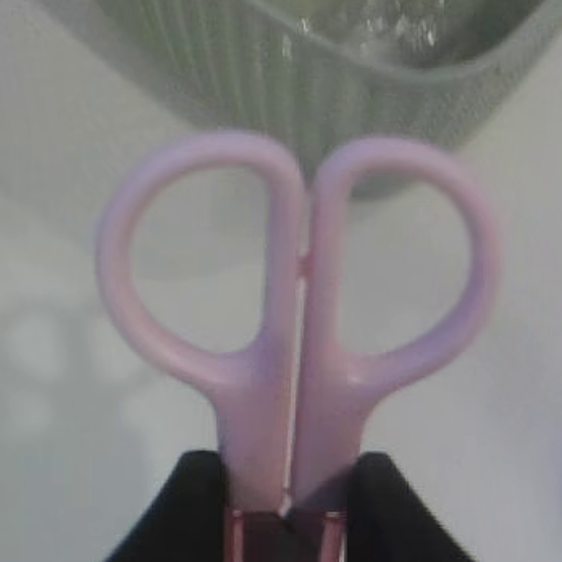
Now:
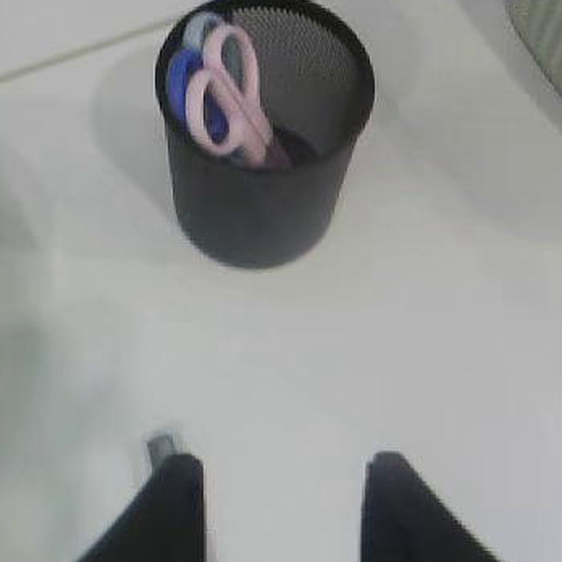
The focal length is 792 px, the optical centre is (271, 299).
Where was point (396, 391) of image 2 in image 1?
[25, 517]
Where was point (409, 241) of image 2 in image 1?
[14, 303]
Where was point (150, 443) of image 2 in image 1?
out of view
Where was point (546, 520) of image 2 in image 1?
out of view
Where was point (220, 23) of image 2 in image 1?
out of view
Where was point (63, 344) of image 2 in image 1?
out of view
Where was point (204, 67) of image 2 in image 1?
out of view
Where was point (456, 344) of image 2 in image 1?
[99, 423]
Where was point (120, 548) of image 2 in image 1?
on the gripper
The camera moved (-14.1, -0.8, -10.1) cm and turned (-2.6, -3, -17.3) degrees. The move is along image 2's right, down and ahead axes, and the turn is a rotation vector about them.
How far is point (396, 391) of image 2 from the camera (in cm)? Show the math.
Same point in image 1: (25, 517)
Lens distortion: small
With the camera's turn undone = (25, 517) rotated by (2.6, 3, 17.3) degrees = (25, 402)
Shift in x = 25 - 396 = -371 px
Pixels from centre = 25 - 271 = -246 px
Depth = (focal length * move right - pixels from centre * move ahead) / shift = (792 * (-14.1) - (-246) * (-10.1)) / (-371) = (-11167.2 - 2484.6) / (-371) = -13651.8 / (-371) = 36.8 cm
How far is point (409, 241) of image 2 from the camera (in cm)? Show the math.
Same point in image 1: (14, 303)
Lens distortion: small
With the camera's turn undone = (14, 303) rotated by (2.6, 3, 17.3) degrees = (73, 198)
Shift in x = 73 - 409 = -336 px
Pixels from centre = 73 - 271 = -198 px
Depth = (focal length * move right - pixels from centre * move ahead) / shift = (792 * (-14.1) - (-198) * (-10.1)) / (-336) = (-11167.2 - 1999.8) / (-336) = -13167 / (-336) = 39.2 cm
